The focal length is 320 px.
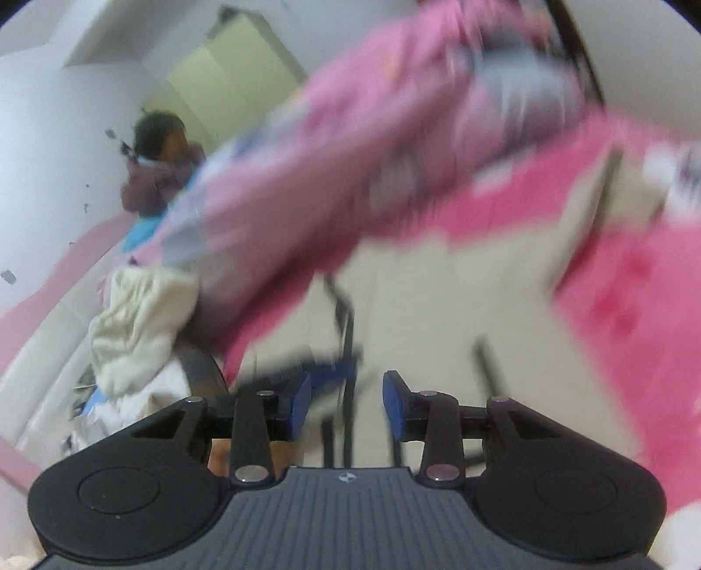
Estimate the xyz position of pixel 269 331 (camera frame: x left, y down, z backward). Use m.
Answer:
(0.148, 0.059, -0.613)

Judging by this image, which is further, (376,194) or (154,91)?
(154,91)

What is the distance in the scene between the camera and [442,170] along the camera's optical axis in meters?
0.573

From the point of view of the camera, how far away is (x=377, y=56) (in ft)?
1.734

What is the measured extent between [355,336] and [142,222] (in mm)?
851

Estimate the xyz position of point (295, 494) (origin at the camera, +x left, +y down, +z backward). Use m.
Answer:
(0.009, 0.034, -0.050)

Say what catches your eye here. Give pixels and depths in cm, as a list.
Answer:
- jacket [438, 307]: 38.0 cm
- person [158, 167]: 90.2 cm
- quilt [351, 145]: 48.0 cm
- yellow-green wardrobe [224, 83]: 168.8 cm

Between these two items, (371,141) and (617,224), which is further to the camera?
(371,141)

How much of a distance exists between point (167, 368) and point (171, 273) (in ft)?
0.592

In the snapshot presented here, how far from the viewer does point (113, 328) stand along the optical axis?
1.672 feet

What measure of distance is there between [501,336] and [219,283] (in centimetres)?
51.9

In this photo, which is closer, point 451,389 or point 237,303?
point 451,389

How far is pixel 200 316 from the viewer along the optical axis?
662 mm

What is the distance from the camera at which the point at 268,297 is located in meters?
0.726

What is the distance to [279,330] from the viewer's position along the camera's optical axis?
563 mm

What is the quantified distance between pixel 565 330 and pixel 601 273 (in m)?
0.110

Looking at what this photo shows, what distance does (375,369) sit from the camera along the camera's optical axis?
1.225 feet

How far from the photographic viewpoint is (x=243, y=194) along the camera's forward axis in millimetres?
507
